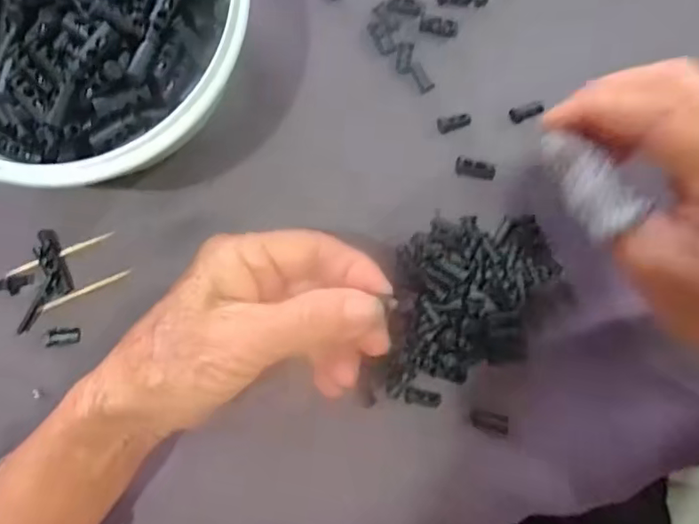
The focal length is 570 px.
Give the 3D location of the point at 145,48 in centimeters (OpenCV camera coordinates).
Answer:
(-8.8, -9.3, 22.4)

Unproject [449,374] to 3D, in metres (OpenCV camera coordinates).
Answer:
(0.046, 0.054, 0.307)

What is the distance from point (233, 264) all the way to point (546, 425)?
0.595 ft

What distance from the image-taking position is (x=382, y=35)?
0.299 meters

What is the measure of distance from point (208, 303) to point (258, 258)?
28 mm

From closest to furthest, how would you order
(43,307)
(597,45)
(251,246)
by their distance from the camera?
1. (251,246)
2. (43,307)
3. (597,45)

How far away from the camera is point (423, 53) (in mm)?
303

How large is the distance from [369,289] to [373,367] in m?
0.074

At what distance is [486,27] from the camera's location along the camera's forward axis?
1.006 feet

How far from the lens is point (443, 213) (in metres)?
0.310

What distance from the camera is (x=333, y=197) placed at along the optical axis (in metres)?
0.303

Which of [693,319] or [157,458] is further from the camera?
[157,458]

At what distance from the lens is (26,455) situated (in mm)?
229

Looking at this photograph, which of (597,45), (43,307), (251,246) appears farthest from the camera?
(597,45)

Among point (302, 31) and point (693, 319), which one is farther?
point (302, 31)

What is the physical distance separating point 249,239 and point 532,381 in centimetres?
16.4

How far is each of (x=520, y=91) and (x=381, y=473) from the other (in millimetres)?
208

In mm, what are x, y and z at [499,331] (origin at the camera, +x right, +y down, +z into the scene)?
(71, 32, 308)

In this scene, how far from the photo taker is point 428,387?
0.307 metres

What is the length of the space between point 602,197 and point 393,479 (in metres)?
0.170

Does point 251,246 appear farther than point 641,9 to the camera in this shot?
No

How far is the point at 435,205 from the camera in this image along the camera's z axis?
1.015 feet

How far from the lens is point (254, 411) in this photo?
0.296m
